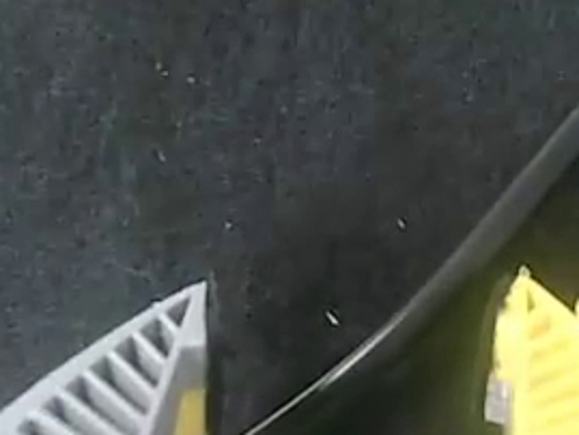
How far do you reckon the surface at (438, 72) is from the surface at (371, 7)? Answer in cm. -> approx. 1.4 centimetres
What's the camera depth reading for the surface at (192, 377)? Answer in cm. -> approx. 10.4 centimetres
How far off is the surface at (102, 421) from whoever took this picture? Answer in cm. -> approx. 9.3 centimetres
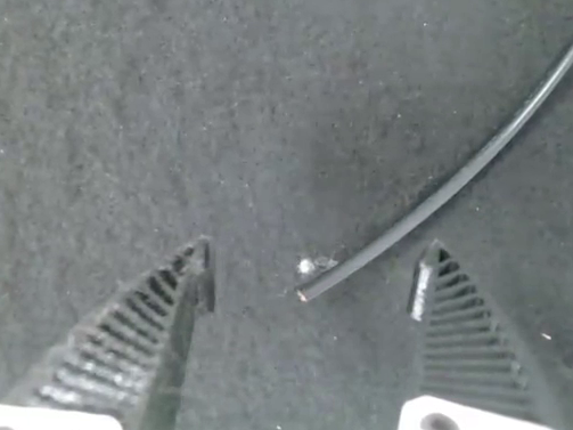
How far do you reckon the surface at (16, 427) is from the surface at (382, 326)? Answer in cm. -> approx. 11.3 centimetres
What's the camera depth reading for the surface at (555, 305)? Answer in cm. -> approx. 16.2 centimetres
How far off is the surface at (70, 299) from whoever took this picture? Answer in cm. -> approx. 17.0 centimetres
